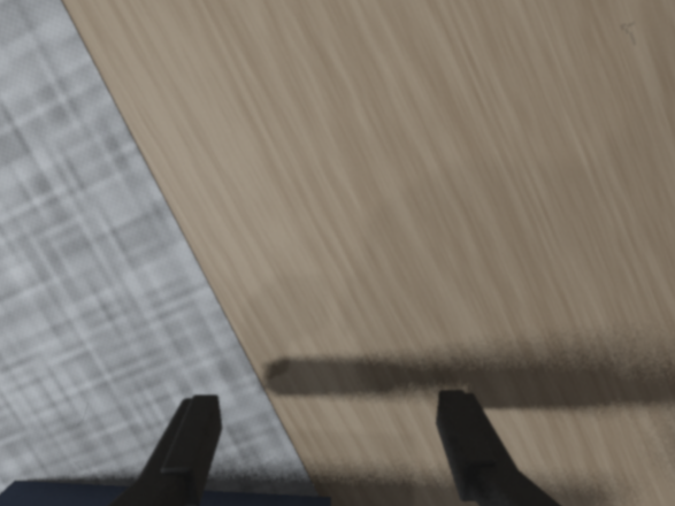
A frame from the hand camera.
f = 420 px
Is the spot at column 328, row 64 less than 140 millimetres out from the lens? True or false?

true

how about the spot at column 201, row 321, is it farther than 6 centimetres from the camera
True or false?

true

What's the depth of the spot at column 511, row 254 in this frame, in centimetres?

That's 11.4 centimetres.

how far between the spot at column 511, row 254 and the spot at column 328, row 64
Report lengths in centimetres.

Estimated: 7.0 centimetres.

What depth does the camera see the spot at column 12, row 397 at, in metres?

Around 0.139 metres.

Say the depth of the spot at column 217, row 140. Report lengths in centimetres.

11.3 centimetres, roughly.

